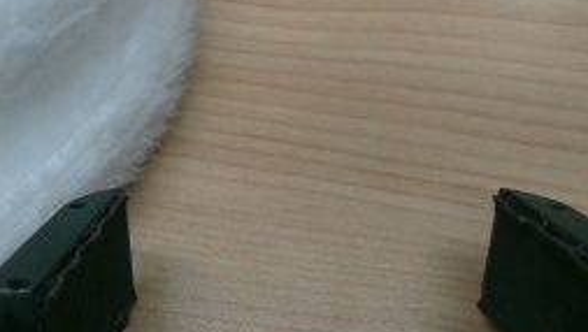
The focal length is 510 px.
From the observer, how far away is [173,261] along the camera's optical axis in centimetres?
10.7

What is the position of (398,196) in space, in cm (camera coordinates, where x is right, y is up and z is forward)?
(2.4, -0.7, 11.8)

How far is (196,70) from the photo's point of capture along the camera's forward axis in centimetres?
13.6

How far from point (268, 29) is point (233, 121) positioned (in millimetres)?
34

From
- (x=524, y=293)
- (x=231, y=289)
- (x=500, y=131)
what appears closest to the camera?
(x=524, y=293)

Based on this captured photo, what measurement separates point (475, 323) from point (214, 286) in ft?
0.180

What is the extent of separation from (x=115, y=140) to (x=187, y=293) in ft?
0.119

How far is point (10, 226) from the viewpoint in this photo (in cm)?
9.2

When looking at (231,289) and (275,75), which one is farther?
(275,75)

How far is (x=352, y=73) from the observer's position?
137 millimetres

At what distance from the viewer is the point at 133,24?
112 mm

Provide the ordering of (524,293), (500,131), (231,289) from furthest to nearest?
(500,131), (231,289), (524,293)

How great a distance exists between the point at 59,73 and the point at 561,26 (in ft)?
0.446

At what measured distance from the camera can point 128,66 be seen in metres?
0.112

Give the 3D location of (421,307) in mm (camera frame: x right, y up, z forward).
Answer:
(26, -29, 105)

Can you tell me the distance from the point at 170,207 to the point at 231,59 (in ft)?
0.154

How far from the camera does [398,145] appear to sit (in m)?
0.126

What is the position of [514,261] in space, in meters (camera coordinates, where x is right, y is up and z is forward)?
(0.036, -0.016, 0.085)

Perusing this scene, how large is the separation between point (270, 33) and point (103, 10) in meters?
0.046

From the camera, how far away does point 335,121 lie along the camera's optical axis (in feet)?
0.421

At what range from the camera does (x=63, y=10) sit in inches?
4.37

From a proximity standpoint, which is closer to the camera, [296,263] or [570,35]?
[296,263]

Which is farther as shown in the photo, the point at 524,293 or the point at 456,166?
the point at 456,166
